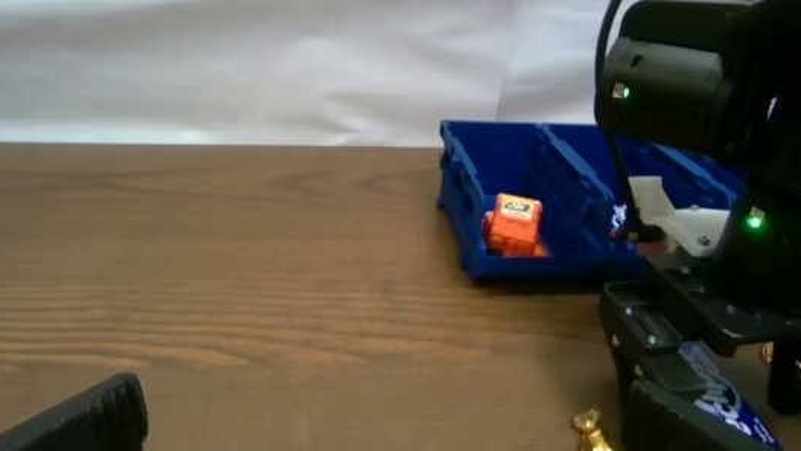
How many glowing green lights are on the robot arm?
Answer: There are two glowing green lights on the arm.
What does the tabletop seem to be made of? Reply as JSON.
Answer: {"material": "wood"}
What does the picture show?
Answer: A black robot arm reaches over a wooden table with blue bins, an orange package and a few other small wrapped items.
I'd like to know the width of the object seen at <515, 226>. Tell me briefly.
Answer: Something like 4 cm.
